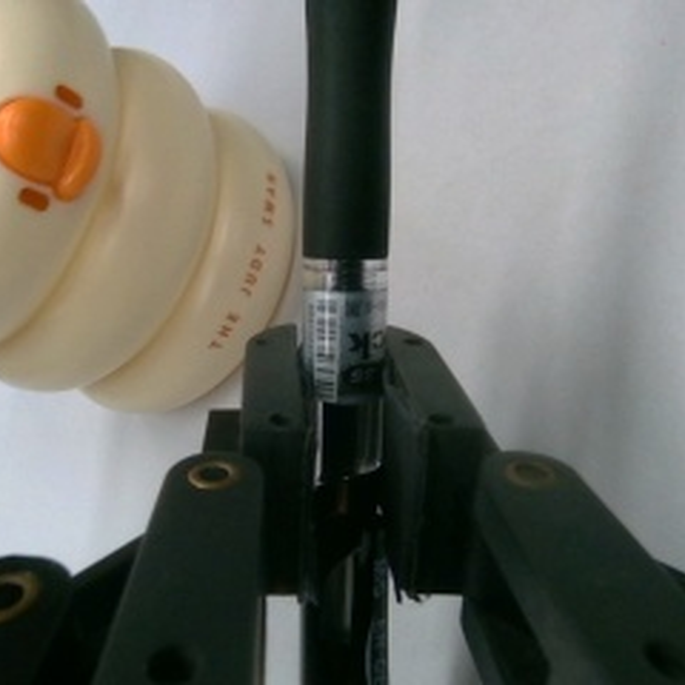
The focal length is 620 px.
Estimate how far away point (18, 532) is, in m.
0.26
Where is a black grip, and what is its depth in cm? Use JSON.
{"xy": [341, 221], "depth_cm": 8.3}
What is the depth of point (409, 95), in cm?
17.8
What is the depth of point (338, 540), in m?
0.08
